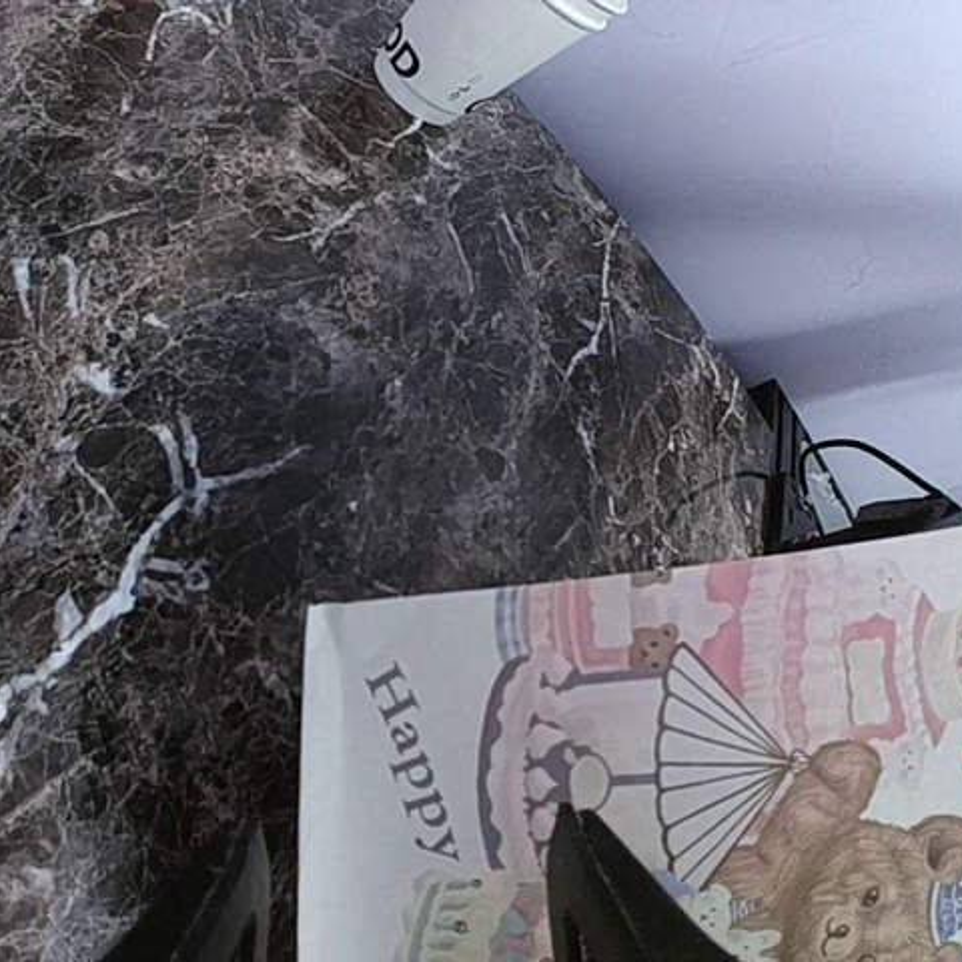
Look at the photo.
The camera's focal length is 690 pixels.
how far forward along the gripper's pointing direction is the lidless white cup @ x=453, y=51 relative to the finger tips 12.1 inches
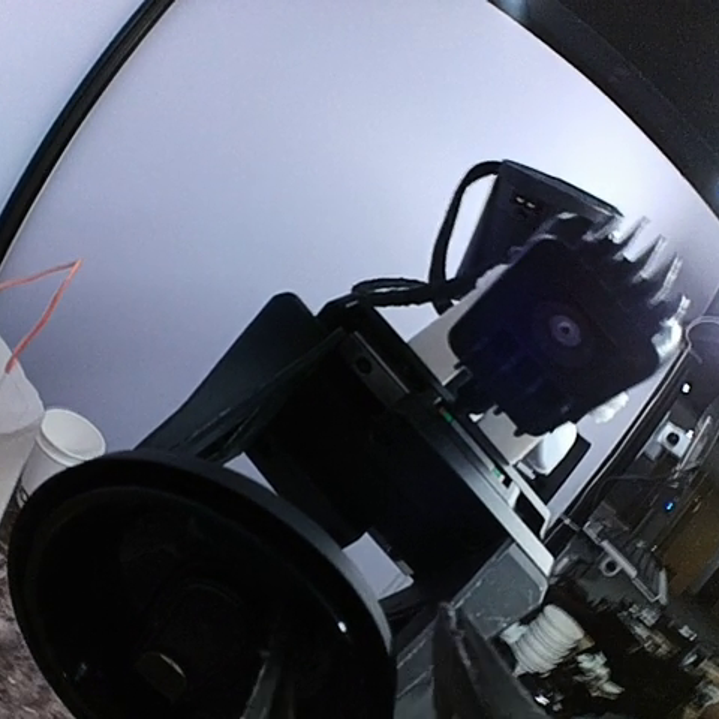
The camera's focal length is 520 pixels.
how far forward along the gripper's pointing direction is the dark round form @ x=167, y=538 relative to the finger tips 0.6 inches
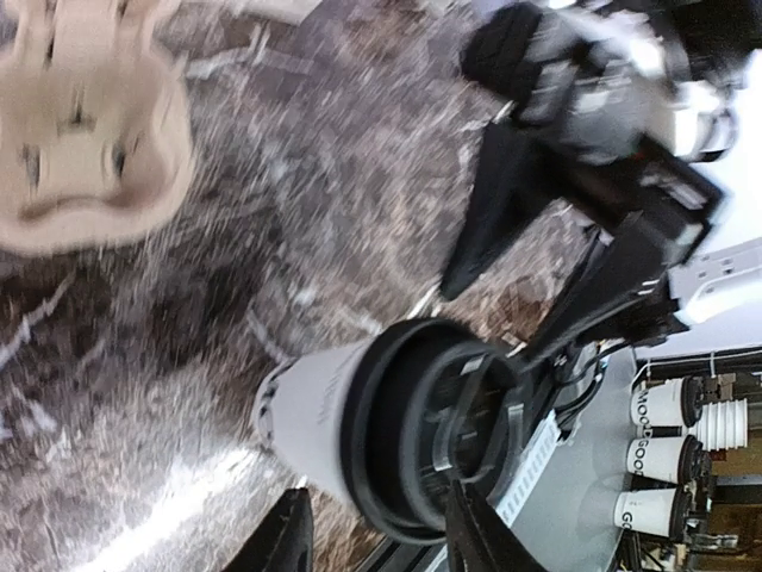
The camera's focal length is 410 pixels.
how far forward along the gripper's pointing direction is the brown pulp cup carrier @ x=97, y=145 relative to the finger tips 4.9 inches
